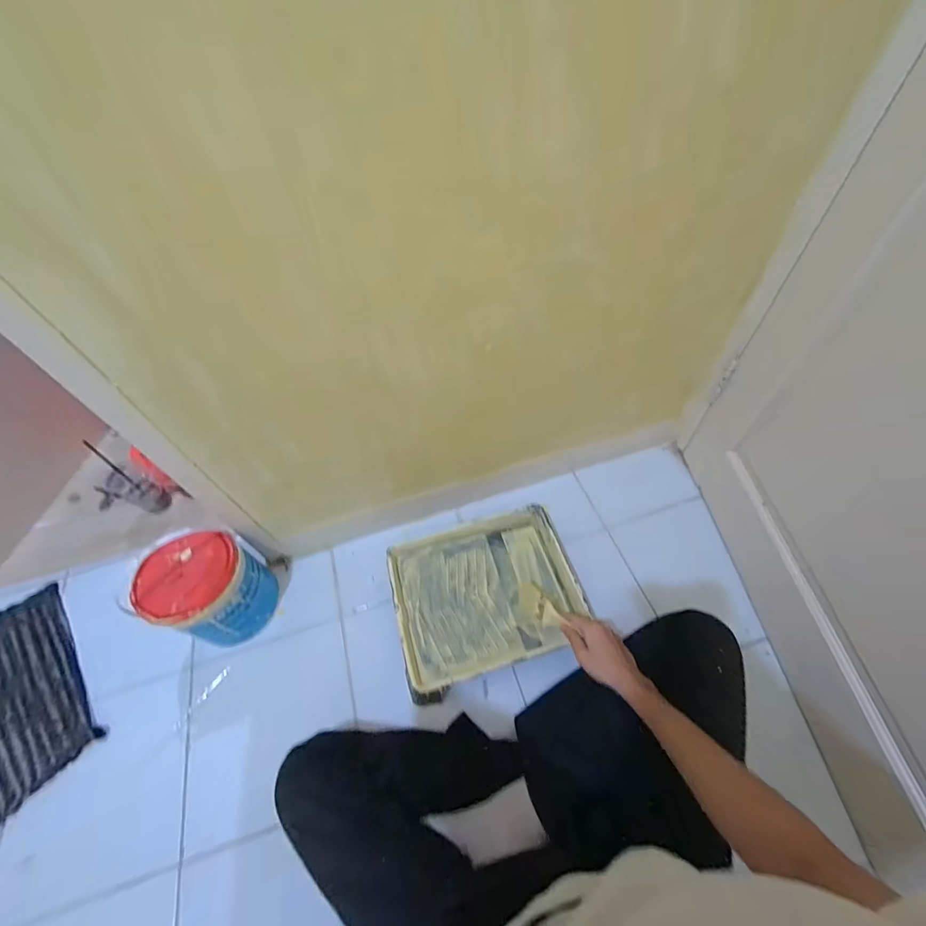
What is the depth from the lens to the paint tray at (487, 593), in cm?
82.9
